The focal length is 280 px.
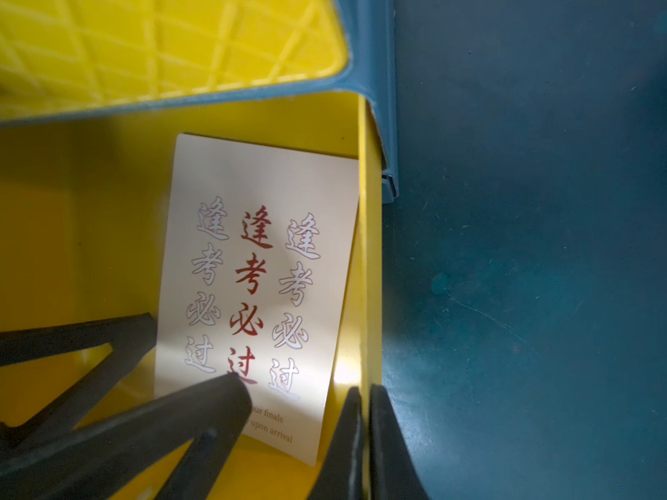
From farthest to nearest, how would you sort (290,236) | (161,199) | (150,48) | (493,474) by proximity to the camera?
(493,474), (161,199), (290,236), (150,48)

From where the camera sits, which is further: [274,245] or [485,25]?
[485,25]

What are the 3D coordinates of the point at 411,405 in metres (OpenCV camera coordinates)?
(0.059, 0.108, 0.206)

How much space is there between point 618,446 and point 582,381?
0.044 meters

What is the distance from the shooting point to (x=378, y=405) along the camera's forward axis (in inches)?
3.20

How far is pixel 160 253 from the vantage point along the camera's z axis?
0.567 feet

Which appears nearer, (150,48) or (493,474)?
(150,48)

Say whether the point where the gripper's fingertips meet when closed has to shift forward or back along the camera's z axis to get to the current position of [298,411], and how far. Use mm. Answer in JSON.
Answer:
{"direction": "forward", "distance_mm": 49}

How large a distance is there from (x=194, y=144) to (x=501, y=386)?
24.2cm

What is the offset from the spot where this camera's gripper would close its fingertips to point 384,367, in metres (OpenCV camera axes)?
(0.030, 0.033, 0.115)

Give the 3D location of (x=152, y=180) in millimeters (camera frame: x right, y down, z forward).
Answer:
(-101, -37, 167)

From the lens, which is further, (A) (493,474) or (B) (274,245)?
(A) (493,474)

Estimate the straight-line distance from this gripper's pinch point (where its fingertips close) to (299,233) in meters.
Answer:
0.076

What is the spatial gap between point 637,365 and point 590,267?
6.7 centimetres

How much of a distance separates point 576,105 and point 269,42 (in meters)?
0.228

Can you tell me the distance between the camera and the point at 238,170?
147 millimetres

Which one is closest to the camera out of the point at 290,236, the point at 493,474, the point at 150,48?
the point at 150,48

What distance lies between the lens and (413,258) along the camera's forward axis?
207 mm

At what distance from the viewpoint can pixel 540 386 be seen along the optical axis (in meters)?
0.184

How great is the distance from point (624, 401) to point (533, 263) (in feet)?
0.333

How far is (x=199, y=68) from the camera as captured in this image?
66 mm

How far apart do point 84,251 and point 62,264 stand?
0.040 ft

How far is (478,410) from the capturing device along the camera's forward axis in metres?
0.194

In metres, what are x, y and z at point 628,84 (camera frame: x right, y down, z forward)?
(0.202, -0.106, 0.173)

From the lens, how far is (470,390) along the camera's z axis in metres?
0.195

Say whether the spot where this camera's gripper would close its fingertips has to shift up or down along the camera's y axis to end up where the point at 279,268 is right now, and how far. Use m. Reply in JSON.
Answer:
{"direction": "up", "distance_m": 0.041}

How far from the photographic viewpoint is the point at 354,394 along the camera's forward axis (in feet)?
0.287
